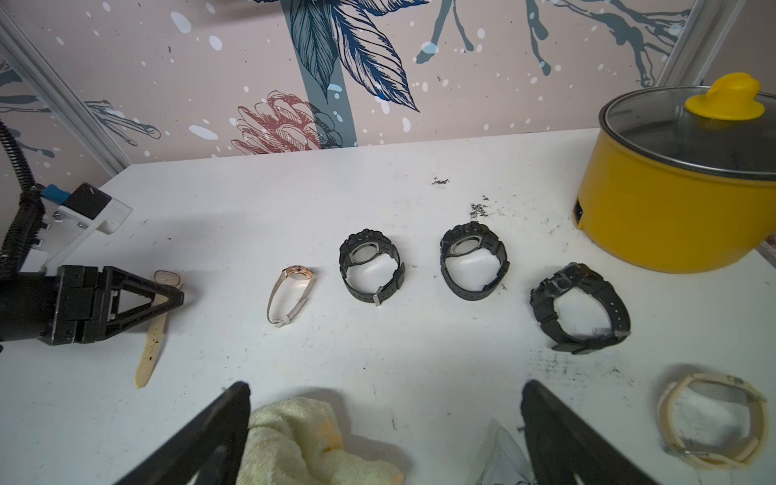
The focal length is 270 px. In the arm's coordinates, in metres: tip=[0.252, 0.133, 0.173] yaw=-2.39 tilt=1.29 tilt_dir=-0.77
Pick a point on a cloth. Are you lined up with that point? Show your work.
Cloth: pixel (295, 453)
Spot straight below the gripper: (421, 481)
Gap right in the picture ≈ -0.075 m
Gap up in the picture ≈ 0.005 m
Picture right, in the arm's axes = (cos(yaw), sin(yaw)) = (cos(-2.39), sin(-2.39)) = (-0.731, -0.683)
Picture up, in the arm's axes = (-sin(yaw), cos(yaw)) = (0.683, -0.731)
Move = gap right × picture right + gap up × picture up = -0.075 × (-0.731, -0.683) + 0.005 × (0.683, -0.731) = (0.058, 0.048) m
Target = tip + move = (0.252, 0.133) + (0.058, 0.048) = (0.310, 0.181) m
Distance to move = √(0.058² + 0.048²) = 0.075 m
Lined up (within 0.02 m)? 0.075 ≥ 0.02, so no
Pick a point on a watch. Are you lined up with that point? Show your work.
Watch: pixel (575, 275)
Spot straight below the gripper: (421, 481)
Gap right in the picture ≈ 0.153 m
Gap up in the picture ≈ 0.125 m
Picture right, in the arm's axes = (cos(yaw), sin(yaw)) = (cos(-2.39), sin(-2.39)) = (-0.731, -0.683)
Picture up, in the arm's axes = (-sin(yaw), cos(yaw)) = (0.683, -0.731)
Move = gap right × picture right + gap up × picture up = 0.153 × (-0.731, -0.683) + 0.125 × (0.683, -0.731) = (-0.026, -0.196) m
Target = tip + move = (0.252, 0.133) + (-0.026, -0.196) = (0.226, -0.063) m
Distance to move = √((-0.026)² + (-0.196)²) = 0.198 m
Lined up (within 0.02 m)? 0.198 ≥ 0.02, so no
